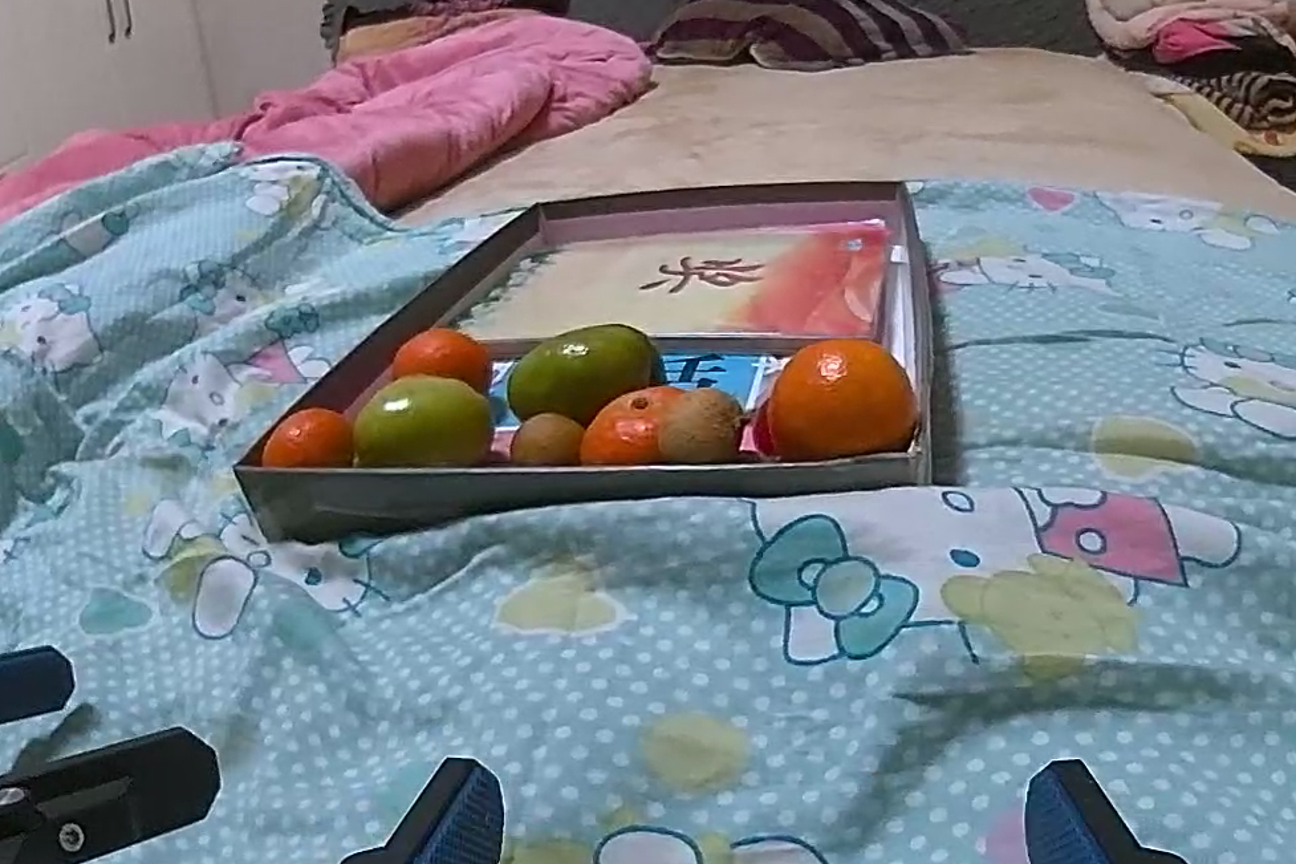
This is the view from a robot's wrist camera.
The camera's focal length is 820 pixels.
Query: Suppose a toy car drives from the grey tray at column 311, row 503 straight to the photo's right side. Does it have to cross the middle of the photo?
Result: yes
Query: Is the grey tray at column 311, row 503 closer to the image's left edge than to its right edge?
Result: yes
